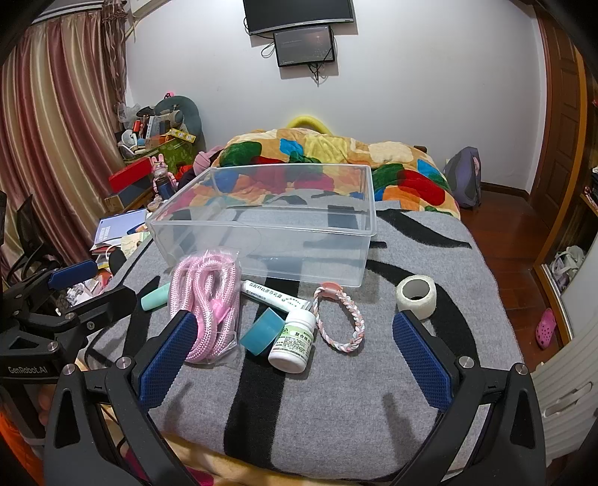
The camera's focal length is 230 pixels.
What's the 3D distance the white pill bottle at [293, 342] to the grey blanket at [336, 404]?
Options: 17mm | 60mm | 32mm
60mm
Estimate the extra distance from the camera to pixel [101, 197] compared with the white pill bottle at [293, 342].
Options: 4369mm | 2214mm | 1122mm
1122mm
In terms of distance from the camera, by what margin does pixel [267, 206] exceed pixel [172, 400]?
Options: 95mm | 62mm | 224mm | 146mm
224mm
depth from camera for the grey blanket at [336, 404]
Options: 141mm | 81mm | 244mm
141mm
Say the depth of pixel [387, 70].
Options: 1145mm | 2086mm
1145mm
